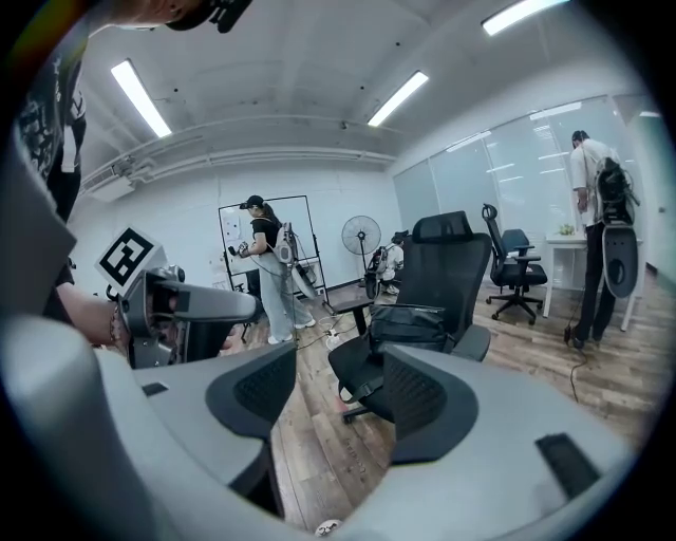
farther item, pixel (273, 124) vs pixel (338, 187):
pixel (338, 187)
sensor-to-pixel (329, 190) distance:
11 feet
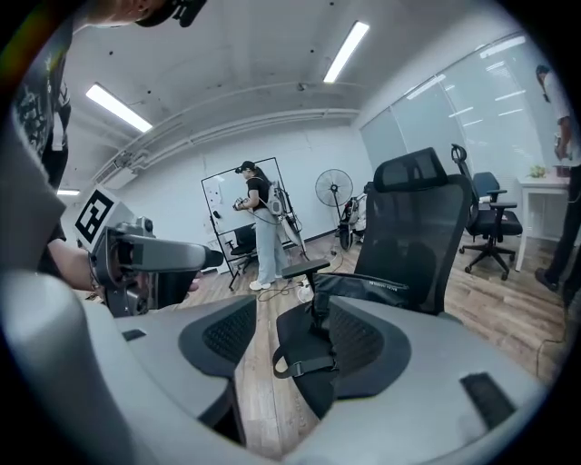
farther item, pixel (170, 187) vs pixel (252, 290):
pixel (170, 187)
sensor-to-pixel (382, 175) distance:
2 feet
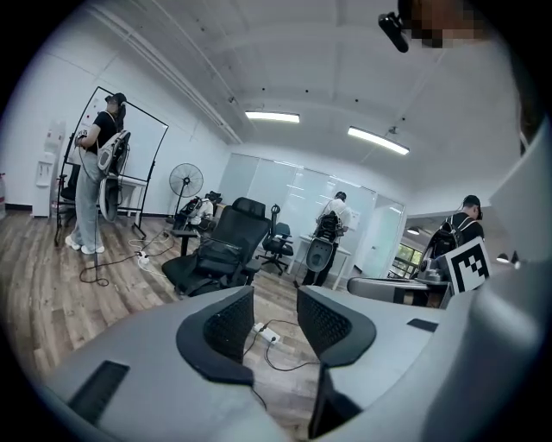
farther item, pixel (165, 151) vs pixel (232, 145):
pixel (232, 145)
sensor-to-pixel (245, 174) distance:
12 feet
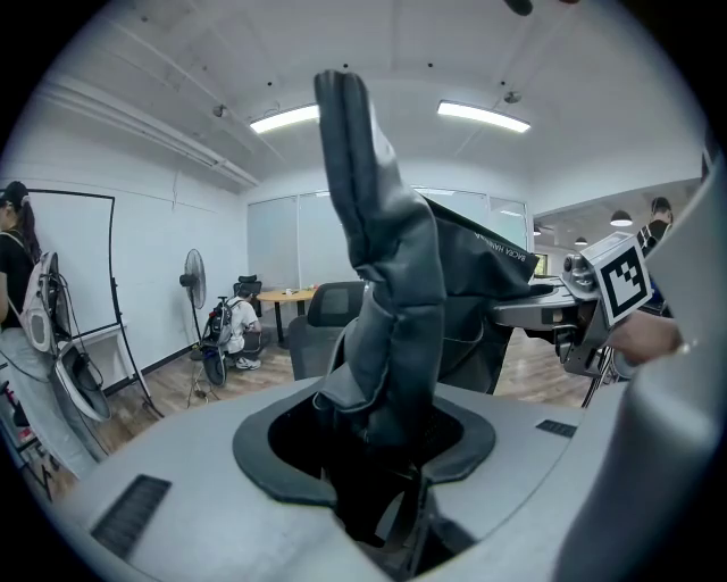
farther item, pixel (426, 158) vs pixel (295, 333):
pixel (426, 158)
sensor-to-pixel (342, 252) distance:
9 feet
